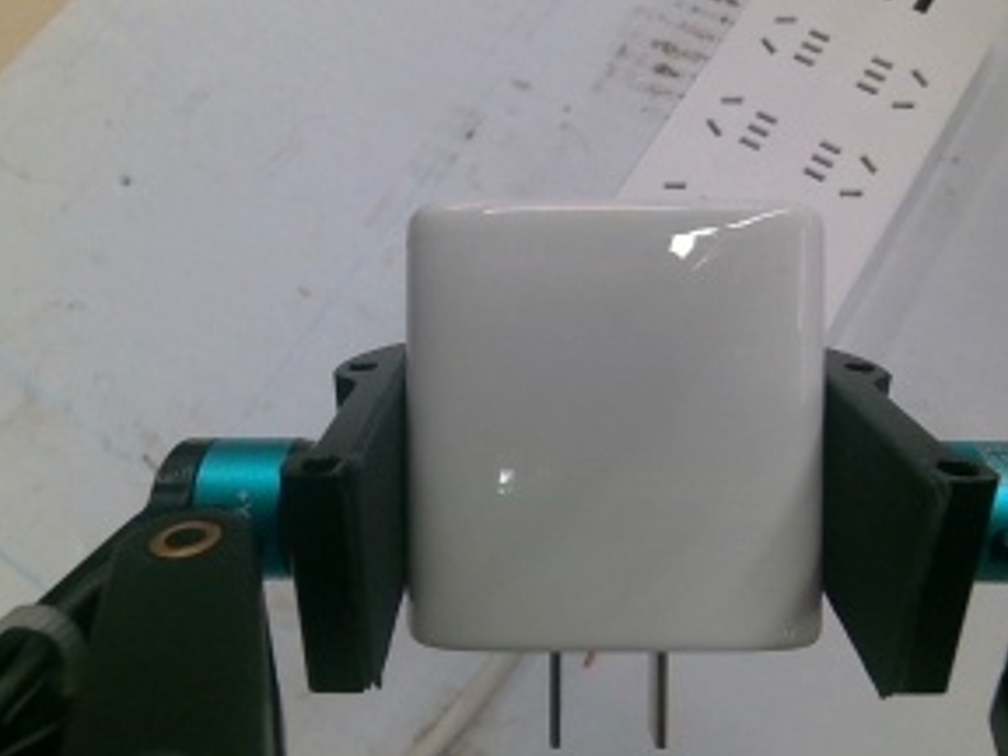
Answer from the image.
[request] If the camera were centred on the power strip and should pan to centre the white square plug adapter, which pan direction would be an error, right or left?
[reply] Right.
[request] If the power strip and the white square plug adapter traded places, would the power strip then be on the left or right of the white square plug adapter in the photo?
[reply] Left.
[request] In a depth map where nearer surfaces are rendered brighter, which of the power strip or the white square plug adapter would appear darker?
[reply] The power strip.
